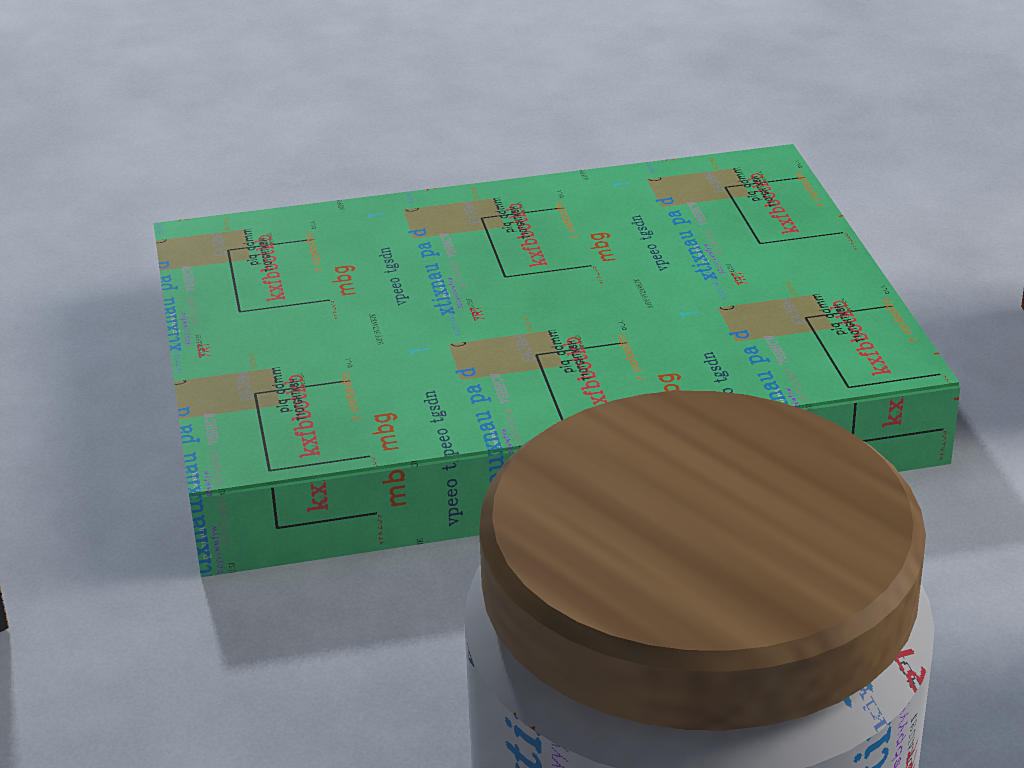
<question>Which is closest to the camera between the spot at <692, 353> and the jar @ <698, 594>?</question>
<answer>the jar @ <698, 594></answer>
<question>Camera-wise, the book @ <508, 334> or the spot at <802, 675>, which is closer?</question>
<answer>the spot at <802, 675></answer>
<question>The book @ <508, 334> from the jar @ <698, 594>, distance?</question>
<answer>9.2 inches</answer>
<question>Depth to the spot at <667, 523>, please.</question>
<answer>11.8 inches</answer>
